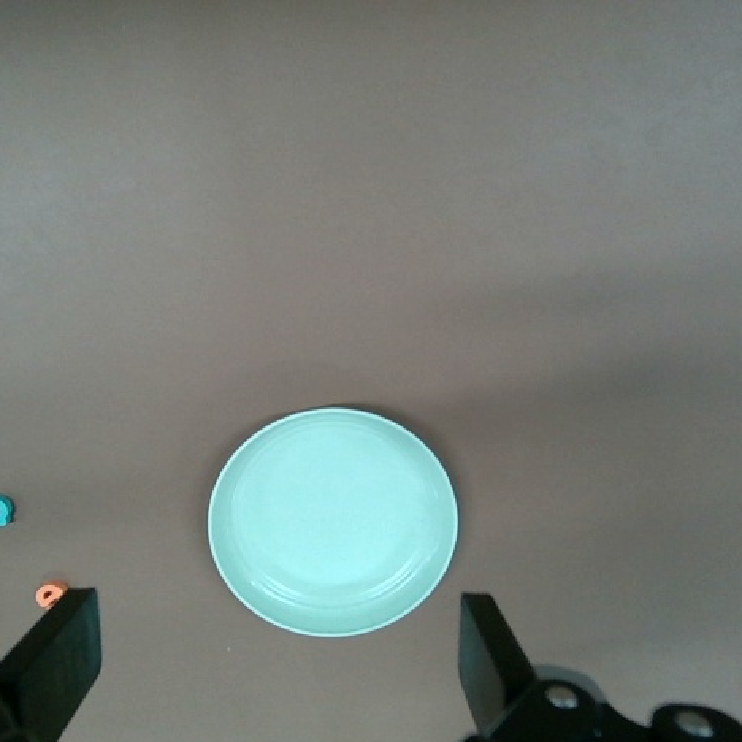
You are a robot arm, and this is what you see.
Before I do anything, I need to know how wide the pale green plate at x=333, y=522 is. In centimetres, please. 19.9 centimetres
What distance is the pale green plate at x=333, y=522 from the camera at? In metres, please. 0.511 metres
